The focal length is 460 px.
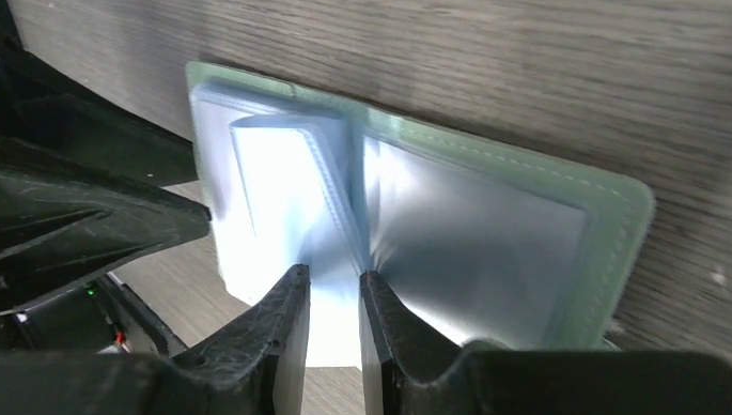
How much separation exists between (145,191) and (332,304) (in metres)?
0.076

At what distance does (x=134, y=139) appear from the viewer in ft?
0.591

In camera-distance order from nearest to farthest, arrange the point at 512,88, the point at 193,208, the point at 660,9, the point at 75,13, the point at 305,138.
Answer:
the point at 660,9, the point at 512,88, the point at 305,138, the point at 193,208, the point at 75,13

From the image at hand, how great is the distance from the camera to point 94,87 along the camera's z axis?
263 millimetres

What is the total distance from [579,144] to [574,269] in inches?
1.11

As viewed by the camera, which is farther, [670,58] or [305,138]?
[305,138]

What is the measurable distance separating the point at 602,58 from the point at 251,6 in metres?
0.106

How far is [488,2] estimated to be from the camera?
100mm

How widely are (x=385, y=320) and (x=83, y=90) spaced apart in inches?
5.95

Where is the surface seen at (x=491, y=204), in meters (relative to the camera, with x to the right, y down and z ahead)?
(0.030, -0.001, 0.114)

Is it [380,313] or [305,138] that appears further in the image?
[305,138]

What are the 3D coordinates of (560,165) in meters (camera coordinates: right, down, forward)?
(0.041, -0.009, 0.101)

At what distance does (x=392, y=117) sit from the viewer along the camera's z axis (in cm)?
12.5

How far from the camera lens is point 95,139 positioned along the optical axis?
176 mm

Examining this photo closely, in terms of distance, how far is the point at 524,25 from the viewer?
3.81 inches

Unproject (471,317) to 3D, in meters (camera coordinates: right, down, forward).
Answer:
(0.029, 0.030, 0.128)

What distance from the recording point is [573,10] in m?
0.090

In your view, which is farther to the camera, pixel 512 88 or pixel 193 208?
pixel 193 208

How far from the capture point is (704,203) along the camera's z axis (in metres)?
0.087

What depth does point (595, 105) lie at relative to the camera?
3.68 inches

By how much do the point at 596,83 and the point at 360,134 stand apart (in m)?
0.063

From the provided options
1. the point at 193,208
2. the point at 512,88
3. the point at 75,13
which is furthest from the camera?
the point at 75,13

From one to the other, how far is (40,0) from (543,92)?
30.7 cm
